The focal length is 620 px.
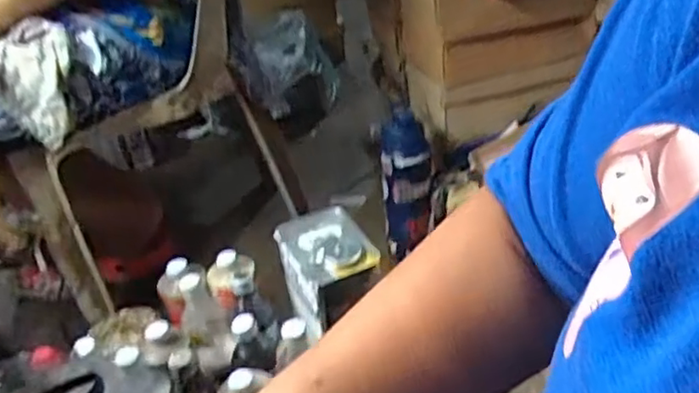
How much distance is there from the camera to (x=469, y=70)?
1.079 m

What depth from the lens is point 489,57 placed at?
3.545 ft

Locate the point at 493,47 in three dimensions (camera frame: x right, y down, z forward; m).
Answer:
(0.252, -0.256, 1.079)

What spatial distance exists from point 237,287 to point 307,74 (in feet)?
2.990

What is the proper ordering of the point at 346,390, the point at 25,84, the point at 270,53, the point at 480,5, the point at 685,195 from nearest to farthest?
1. the point at 685,195
2. the point at 346,390
3. the point at 25,84
4. the point at 480,5
5. the point at 270,53

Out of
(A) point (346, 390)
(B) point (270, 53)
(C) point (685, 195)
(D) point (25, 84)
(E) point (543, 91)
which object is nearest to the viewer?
(C) point (685, 195)

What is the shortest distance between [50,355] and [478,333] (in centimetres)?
61.4

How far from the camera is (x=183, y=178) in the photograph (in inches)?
61.11

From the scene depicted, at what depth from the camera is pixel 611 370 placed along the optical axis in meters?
0.150

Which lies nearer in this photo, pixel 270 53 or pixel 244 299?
pixel 244 299

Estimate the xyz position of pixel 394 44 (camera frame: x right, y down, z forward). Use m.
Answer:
(0.093, -0.291, 1.229)

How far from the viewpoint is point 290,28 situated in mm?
1646

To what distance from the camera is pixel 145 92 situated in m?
0.939

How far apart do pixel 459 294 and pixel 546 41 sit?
2.991 ft

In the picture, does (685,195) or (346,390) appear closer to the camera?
(685,195)

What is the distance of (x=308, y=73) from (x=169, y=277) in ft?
2.759

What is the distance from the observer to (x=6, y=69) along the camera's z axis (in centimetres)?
83.9

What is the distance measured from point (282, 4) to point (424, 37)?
3.527 feet

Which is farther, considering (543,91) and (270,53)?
(270,53)

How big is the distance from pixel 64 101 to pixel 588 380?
823mm

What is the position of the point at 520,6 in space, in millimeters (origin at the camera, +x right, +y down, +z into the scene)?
(299, -328, 1079)

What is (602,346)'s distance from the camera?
0.514 ft

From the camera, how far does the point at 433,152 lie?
3.542 feet
